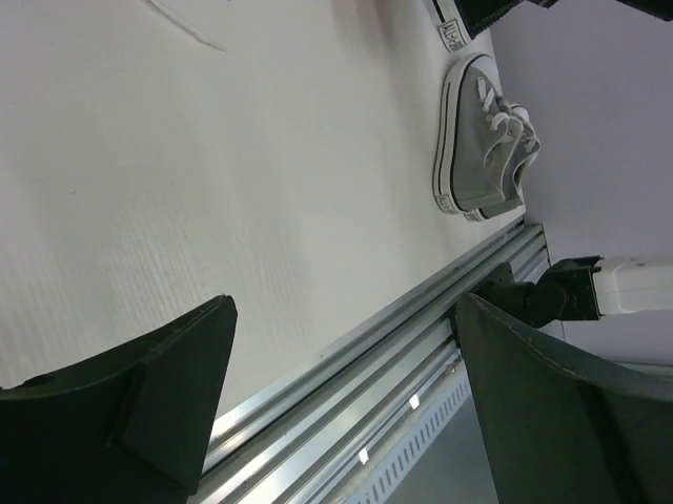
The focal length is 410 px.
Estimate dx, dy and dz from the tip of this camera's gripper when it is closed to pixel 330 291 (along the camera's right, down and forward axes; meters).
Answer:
(-0.011, 0.015, 0.218)

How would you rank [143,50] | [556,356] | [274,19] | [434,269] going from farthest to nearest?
[434,269], [274,19], [143,50], [556,356]

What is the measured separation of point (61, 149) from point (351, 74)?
281 mm

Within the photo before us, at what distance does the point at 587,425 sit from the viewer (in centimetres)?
6.8

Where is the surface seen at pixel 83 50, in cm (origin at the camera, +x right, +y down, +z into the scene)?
(-15.0, -11.7, 23.6)

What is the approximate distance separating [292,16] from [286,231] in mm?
193

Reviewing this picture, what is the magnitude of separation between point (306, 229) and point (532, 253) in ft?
1.829

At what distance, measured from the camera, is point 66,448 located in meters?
0.062

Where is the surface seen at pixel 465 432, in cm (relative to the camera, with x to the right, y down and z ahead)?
(15.8, 23.0, 52.2)

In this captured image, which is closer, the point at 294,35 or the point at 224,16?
the point at 224,16

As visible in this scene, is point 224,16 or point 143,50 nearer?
point 143,50

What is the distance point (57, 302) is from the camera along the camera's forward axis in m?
0.217

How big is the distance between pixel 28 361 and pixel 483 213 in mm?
509

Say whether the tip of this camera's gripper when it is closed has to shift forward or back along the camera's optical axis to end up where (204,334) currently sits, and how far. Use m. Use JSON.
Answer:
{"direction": "back", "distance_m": 0.030}

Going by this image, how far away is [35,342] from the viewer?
0.684ft

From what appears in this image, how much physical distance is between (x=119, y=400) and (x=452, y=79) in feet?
1.893

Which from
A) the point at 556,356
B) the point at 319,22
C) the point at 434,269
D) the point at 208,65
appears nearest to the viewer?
the point at 556,356

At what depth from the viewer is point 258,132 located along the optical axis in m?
0.323

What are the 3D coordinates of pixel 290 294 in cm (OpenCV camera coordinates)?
(-4.1, 3.4, 33.4)

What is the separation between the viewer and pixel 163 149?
266 mm

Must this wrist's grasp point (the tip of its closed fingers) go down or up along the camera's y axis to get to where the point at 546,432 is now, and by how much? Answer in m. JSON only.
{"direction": "down", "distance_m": 0.017}

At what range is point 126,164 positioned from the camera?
249 millimetres

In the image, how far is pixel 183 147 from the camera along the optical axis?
10.89 inches

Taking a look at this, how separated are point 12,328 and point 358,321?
264mm

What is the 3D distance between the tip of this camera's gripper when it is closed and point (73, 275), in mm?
166

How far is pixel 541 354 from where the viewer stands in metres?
0.089

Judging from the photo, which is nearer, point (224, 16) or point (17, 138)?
point (17, 138)
